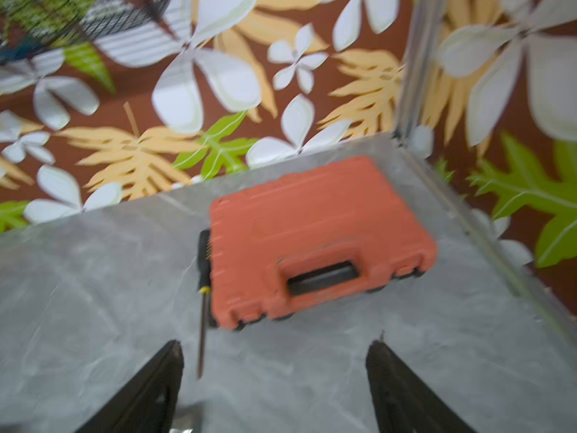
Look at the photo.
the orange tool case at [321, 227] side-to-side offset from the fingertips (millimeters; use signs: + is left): -60
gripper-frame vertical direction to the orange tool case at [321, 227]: down
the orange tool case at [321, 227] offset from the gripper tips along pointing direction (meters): 0.213
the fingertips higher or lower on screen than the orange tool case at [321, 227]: lower
